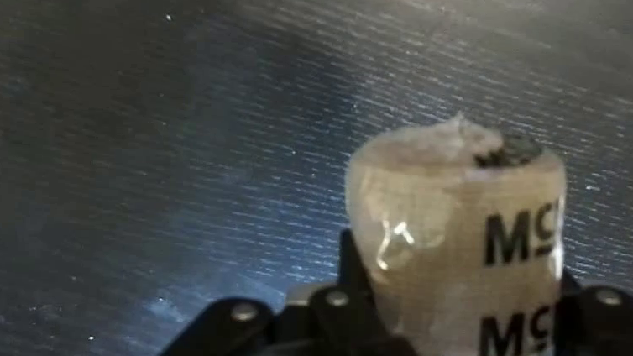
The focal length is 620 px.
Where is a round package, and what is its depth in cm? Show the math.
Pixel: (446, 220)
Edge pixels: (359, 255), (563, 263)
Apparent size = sqrt((563 - 359)**2 + (263 - 255)**2) = 204 px
True size ~ 4.6 cm
Depth = focal length * true size / apparent size = 620 * 4.6 / 204 = 14.0 cm
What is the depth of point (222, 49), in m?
0.25
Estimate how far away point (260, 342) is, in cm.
11.3
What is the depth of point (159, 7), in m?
0.24
